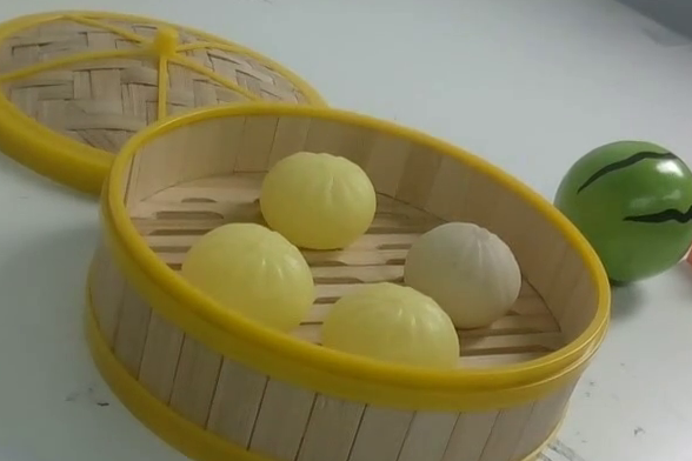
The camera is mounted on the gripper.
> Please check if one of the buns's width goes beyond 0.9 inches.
Yes
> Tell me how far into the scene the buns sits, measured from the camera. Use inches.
Roughly 19 inches
